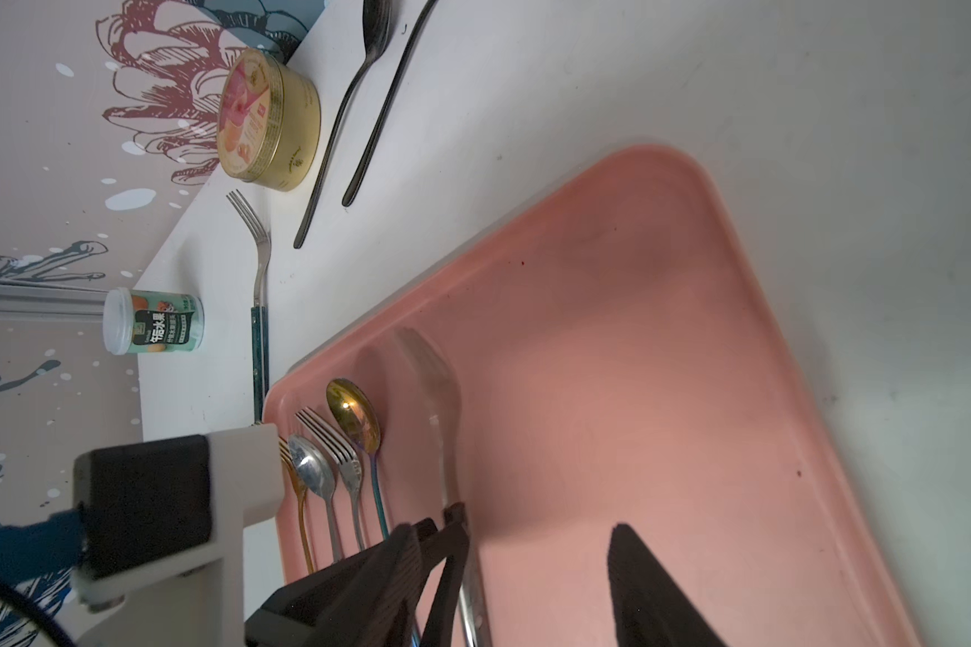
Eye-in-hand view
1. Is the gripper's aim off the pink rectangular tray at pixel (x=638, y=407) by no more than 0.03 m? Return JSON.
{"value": false}
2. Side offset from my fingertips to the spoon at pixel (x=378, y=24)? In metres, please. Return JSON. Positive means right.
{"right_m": -0.097}
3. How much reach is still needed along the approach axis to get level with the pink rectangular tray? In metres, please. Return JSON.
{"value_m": 0.076}
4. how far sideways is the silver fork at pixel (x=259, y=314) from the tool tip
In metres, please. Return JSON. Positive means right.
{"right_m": -0.242}
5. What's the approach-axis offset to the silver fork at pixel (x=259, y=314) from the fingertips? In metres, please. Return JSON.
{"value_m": 0.262}
